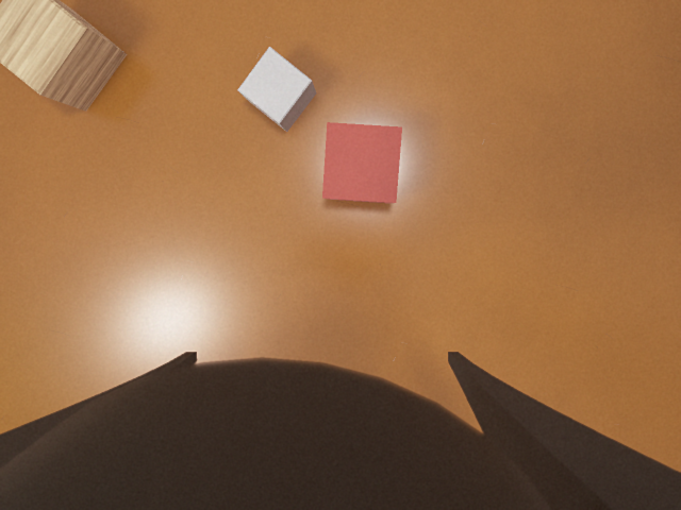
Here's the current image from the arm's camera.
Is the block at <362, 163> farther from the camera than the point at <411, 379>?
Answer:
no
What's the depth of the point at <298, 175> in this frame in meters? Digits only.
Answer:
0.294
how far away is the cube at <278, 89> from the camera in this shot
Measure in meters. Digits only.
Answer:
0.259
